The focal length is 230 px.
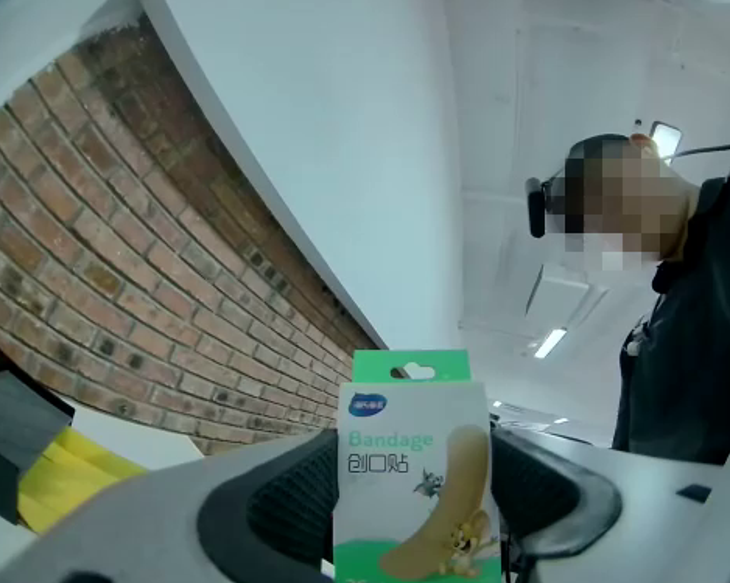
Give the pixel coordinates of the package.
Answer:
[416, 474]

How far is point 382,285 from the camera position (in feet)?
3.739

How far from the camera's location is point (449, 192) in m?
1.764

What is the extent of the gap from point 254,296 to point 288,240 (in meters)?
0.223

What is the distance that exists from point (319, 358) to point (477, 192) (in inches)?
79.87

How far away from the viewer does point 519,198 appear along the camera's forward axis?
1832 millimetres

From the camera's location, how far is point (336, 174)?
74.9 cm

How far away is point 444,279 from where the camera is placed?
215.8cm

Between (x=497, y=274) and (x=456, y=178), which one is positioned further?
(x=497, y=274)

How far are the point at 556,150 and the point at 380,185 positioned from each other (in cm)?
161.1

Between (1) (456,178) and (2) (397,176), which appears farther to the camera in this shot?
(1) (456,178)

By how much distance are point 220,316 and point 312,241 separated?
0.346 metres

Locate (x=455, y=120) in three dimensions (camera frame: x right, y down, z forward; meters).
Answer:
(0.646, -1.383, 1.577)

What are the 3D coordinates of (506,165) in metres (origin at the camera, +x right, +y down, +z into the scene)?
(1.156, -1.126, 1.678)

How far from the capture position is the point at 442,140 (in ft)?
4.753

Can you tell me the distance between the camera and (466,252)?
268.8 cm

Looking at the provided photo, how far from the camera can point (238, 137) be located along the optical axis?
47.8 centimetres

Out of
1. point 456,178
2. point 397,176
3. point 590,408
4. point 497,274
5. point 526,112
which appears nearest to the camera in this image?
point 397,176
